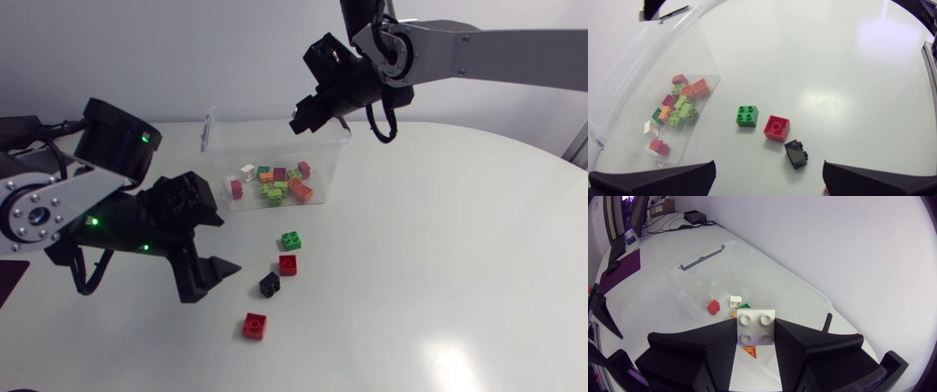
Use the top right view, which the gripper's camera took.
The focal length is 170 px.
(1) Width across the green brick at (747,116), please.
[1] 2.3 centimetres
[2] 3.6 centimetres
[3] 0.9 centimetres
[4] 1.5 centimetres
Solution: 2
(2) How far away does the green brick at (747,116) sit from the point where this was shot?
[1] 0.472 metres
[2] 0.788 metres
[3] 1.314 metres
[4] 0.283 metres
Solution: 4
